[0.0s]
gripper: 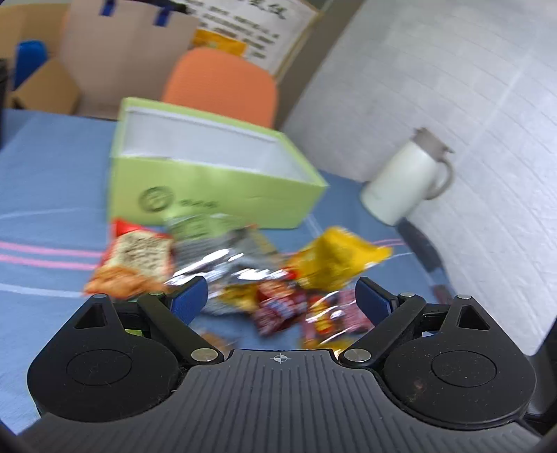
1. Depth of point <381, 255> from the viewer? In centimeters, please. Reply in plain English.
From the viewpoint of this photo, point <381, 255> is 27.1 centimeters away.
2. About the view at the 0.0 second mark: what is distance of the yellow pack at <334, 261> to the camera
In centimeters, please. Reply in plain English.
The z-distance from the camera to the yellow pack at <334, 261> is 26.6 centimeters.
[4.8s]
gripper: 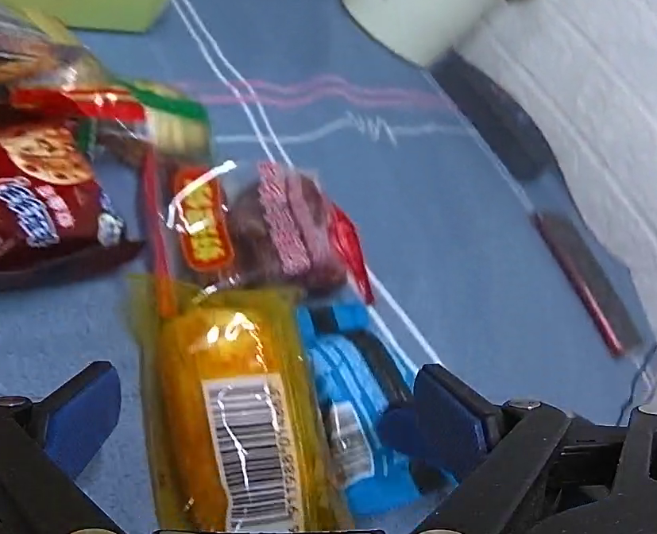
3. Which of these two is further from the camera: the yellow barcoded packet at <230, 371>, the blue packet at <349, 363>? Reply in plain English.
Of the yellow barcoded packet at <230, 371> and the blue packet at <349, 363>, the one with the larger depth is the blue packet.
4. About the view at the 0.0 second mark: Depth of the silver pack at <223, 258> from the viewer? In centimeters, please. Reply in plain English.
The silver pack at <223, 258> appears at a camera distance of 21.6 centimeters.
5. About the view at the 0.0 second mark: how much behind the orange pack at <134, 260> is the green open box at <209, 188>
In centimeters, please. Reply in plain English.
The additional distance from the camera to the green open box at <209, 188>, beyond the orange pack at <134, 260>, is 7.9 centimeters.
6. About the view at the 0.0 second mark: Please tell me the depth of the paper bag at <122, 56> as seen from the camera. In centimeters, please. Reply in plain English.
Seen from the camera, the paper bag at <122, 56> lies at a depth of 53.7 centimeters.
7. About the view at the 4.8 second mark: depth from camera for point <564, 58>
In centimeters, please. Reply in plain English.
The depth of point <564, 58> is 58.6 centimeters.
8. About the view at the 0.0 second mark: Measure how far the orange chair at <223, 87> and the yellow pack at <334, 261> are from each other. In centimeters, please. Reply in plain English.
The direct distance between the orange chair at <223, 87> and the yellow pack at <334, 261> works out to 64.0 centimeters.
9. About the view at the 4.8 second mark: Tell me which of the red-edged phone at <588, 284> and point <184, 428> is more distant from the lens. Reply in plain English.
Between the red-edged phone at <588, 284> and point <184, 428>, the object deeper in the scene is the red-edged phone at <588, 284>.
